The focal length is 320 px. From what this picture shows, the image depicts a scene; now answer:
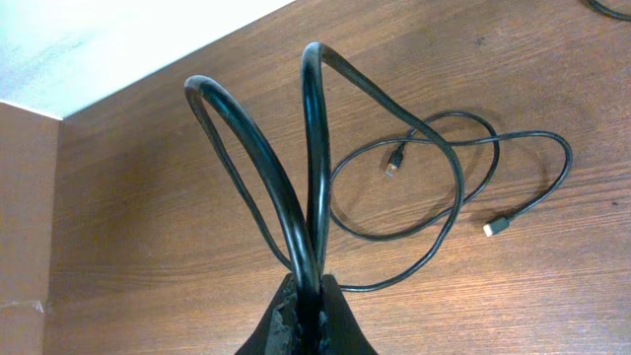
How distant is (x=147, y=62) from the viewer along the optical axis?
63.3cm

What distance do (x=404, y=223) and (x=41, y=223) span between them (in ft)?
2.462

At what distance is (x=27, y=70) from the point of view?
0.602m

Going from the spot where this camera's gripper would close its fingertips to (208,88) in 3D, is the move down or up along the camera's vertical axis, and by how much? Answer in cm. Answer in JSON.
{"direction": "up", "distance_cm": 5.8}

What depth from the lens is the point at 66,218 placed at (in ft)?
2.237

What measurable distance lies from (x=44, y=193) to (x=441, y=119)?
2.683 feet

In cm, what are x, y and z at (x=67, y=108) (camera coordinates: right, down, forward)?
(-57.5, -16.0, 73.1)

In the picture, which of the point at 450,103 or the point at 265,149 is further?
the point at 450,103

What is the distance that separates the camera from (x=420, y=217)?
39.0 cm

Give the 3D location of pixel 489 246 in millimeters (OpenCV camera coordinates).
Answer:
(193, 76, 355)

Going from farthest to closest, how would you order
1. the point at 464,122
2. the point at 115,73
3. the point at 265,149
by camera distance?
the point at 115,73 > the point at 464,122 > the point at 265,149

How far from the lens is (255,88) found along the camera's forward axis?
0.538 metres

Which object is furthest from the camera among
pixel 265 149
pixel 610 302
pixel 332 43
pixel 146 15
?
pixel 146 15

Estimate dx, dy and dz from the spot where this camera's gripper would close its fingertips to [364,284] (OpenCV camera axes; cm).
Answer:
(6.1, 10.0, 30.7)

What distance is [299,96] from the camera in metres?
0.499

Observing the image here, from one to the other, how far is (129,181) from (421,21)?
586 mm

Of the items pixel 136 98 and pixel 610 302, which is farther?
pixel 136 98

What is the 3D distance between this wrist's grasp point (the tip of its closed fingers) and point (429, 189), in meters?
0.329

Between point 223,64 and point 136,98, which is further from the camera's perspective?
point 136,98

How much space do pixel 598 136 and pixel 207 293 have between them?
1.777ft

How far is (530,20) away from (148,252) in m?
0.669

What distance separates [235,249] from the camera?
1.610 ft

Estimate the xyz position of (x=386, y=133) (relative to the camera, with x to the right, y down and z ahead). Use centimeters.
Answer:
(9.4, -6.0, 42.9)

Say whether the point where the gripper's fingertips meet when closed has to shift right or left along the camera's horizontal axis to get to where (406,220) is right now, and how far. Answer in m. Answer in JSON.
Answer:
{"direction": "right", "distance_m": 0.113}

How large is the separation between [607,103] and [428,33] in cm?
21.8

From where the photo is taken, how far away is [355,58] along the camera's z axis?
47.0 centimetres

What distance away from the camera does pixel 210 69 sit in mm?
592
